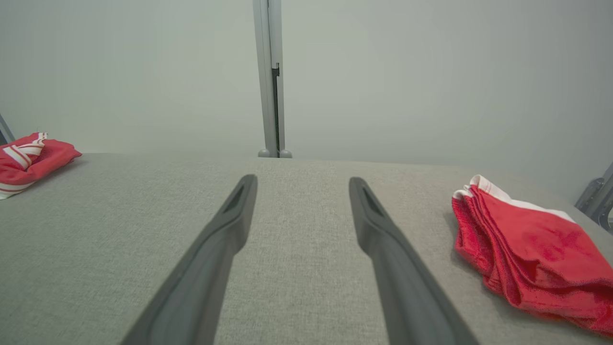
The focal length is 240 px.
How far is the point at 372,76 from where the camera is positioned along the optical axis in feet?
1.989

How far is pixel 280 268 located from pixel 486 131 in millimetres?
700

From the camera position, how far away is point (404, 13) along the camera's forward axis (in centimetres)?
53.1

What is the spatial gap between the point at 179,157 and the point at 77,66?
555 mm

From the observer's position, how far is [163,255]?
24.2cm

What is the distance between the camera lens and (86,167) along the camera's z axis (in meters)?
0.416

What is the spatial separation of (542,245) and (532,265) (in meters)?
0.060

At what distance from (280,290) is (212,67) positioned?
2.028 feet

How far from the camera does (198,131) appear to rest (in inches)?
28.83

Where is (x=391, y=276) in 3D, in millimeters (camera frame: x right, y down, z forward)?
(25, 30, 66)

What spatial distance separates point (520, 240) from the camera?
209 mm

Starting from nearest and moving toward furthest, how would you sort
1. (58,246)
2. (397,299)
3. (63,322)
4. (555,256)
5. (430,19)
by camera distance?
(397,299)
(63,322)
(555,256)
(58,246)
(430,19)

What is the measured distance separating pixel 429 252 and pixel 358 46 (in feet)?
1.682

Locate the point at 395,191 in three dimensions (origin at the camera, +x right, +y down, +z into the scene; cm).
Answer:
(13.5, 3.2, 34.7)

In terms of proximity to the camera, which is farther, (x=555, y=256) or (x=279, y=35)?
(x=279, y=35)

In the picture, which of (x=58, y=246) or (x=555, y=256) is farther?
(x=58, y=246)

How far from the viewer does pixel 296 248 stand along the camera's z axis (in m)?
0.250

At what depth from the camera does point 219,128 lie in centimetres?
72.1

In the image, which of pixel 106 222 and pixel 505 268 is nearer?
pixel 505 268

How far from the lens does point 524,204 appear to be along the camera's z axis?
0.931ft

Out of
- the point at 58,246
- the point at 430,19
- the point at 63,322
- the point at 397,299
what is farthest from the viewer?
the point at 430,19

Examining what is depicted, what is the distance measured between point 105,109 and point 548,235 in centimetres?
104.7

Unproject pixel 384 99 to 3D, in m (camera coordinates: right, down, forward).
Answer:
(0.214, -0.191, 0.631)
